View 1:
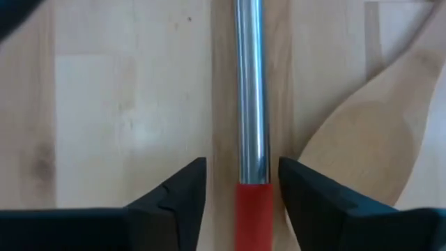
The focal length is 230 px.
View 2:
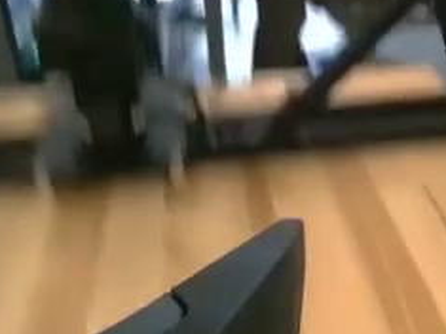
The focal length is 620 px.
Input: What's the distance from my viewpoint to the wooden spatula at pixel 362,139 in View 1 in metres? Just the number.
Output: 0.127
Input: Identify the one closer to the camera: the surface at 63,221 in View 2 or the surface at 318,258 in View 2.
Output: surface at 318,258 in View 2
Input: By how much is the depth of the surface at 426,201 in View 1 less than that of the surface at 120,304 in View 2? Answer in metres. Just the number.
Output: 0.302
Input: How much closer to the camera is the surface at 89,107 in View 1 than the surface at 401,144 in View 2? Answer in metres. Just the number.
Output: 0.455
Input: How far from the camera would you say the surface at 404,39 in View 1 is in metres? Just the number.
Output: 0.136
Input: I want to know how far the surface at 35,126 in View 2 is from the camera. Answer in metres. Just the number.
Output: 0.646
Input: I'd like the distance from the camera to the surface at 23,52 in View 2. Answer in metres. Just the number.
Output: 2.063
